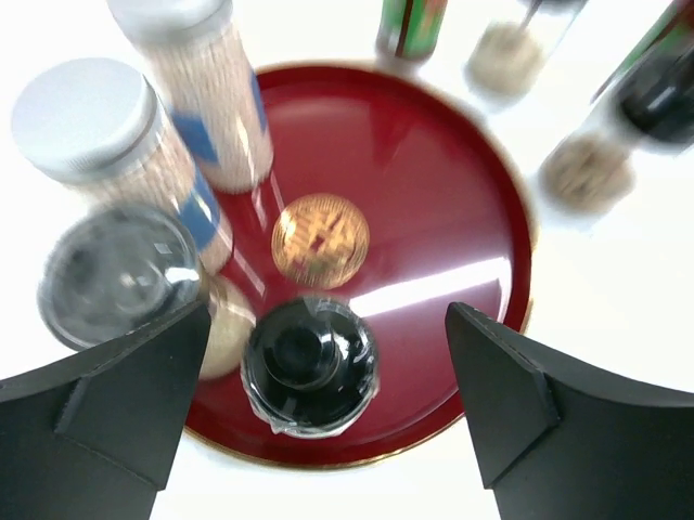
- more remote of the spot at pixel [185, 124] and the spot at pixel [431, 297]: the spot at pixel [431, 297]
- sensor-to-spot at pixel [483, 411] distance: 11.0 cm
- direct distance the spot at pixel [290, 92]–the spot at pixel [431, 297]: 20.5 cm
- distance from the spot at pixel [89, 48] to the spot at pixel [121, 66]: 26.2 cm
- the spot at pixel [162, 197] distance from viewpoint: 20.1 cm
